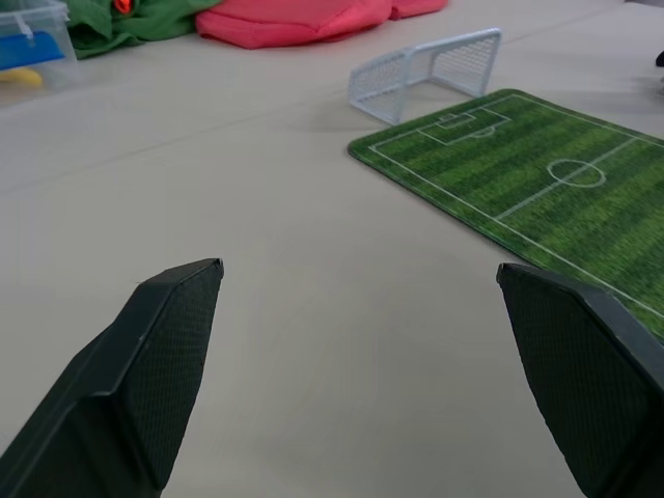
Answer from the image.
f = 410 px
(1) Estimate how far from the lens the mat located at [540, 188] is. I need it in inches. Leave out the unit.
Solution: 9.5
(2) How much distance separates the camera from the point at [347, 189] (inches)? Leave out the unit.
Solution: 9.8
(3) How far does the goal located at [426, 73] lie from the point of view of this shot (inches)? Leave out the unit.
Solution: 15.5
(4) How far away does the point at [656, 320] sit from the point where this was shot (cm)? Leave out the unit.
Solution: 16.3
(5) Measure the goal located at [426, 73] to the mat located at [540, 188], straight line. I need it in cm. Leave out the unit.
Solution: 20.4
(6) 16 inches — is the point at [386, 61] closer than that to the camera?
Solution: Yes
